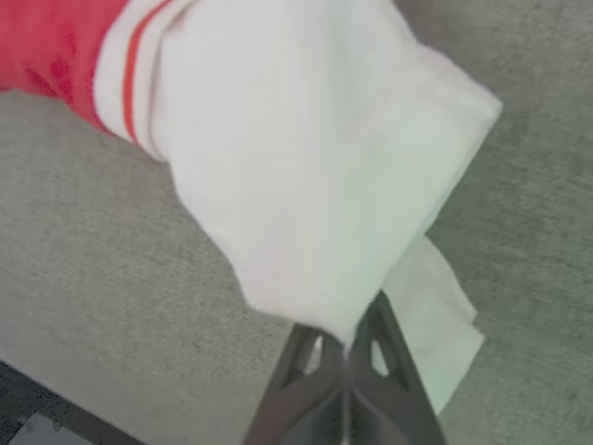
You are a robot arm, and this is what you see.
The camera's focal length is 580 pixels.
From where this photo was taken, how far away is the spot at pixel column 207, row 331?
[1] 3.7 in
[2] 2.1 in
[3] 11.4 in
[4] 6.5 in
4

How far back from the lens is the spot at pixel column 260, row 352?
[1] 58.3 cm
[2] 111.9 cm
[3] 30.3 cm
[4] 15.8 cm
4

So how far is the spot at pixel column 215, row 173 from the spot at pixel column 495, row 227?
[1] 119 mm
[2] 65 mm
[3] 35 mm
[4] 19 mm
2

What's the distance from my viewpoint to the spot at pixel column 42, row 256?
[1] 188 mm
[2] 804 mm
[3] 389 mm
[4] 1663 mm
1

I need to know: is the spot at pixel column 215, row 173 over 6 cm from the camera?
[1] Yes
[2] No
1

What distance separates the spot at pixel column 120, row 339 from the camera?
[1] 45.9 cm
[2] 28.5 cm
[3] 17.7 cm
3

